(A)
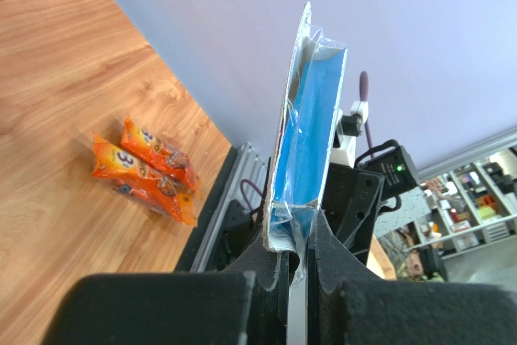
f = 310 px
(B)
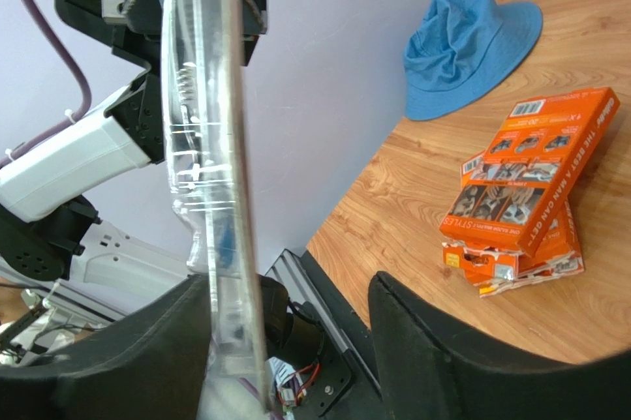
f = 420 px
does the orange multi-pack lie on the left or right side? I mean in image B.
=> right
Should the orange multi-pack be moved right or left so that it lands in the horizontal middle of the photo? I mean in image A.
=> right
